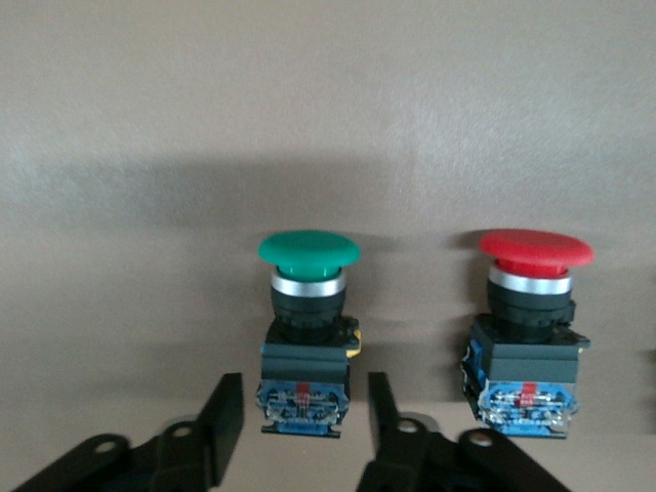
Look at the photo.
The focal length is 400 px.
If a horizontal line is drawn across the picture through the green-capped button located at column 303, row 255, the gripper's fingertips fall below it.
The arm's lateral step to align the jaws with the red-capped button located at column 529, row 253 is 8.1 cm to the right.
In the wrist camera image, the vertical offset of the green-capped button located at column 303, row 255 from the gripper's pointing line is 5.9 cm up.
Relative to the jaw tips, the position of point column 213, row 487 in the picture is lower.
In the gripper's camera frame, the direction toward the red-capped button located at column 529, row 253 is up.
